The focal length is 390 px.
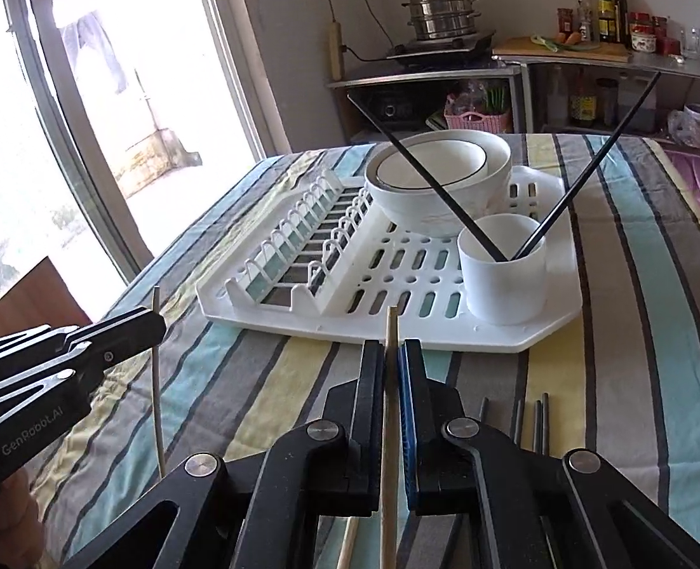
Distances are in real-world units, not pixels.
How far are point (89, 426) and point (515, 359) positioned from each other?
408 millimetres

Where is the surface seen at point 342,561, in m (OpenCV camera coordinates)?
(-0.009, 0.165, 0.191)

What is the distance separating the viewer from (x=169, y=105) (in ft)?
9.146

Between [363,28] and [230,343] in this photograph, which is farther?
[363,28]

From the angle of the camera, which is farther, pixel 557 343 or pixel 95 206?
pixel 95 206

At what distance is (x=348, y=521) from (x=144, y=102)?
3941mm

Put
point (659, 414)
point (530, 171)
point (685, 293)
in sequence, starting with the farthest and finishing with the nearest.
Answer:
1. point (530, 171)
2. point (685, 293)
3. point (659, 414)

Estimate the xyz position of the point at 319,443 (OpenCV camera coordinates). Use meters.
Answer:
(-0.007, 0.033, 0.076)

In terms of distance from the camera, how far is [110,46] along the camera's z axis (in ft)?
6.398

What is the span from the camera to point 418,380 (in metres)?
0.098

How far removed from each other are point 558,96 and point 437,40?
510 mm

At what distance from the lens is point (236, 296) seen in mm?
383

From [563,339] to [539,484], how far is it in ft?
0.786

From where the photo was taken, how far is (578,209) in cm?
37.7

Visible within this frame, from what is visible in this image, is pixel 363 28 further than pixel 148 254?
Yes

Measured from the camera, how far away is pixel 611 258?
30.9 centimetres

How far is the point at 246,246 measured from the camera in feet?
1.590

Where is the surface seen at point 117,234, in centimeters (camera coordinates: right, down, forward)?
(-68.4, -13.1, 99.2)

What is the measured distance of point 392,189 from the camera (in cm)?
35.9

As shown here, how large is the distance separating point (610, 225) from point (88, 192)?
45.87 inches

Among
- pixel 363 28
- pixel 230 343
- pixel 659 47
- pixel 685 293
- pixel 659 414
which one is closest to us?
pixel 659 414

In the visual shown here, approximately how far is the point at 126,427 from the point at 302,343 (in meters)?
0.195

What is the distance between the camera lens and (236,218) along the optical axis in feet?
1.912
